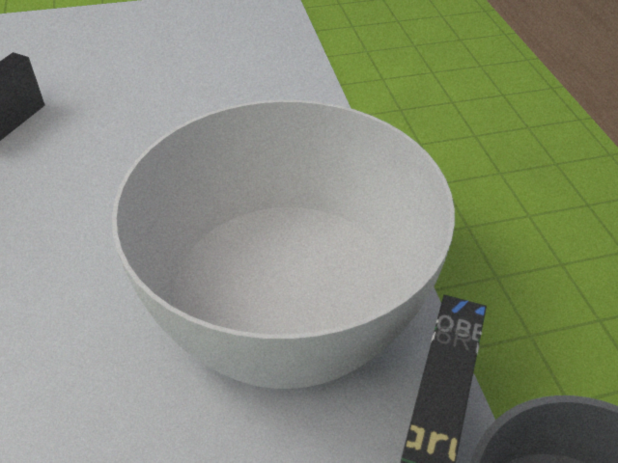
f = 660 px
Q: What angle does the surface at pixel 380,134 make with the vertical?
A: 3 deg
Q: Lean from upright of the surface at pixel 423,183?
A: 7 deg
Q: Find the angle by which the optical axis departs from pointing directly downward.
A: 44 deg
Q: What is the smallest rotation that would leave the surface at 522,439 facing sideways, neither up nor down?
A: 7 deg
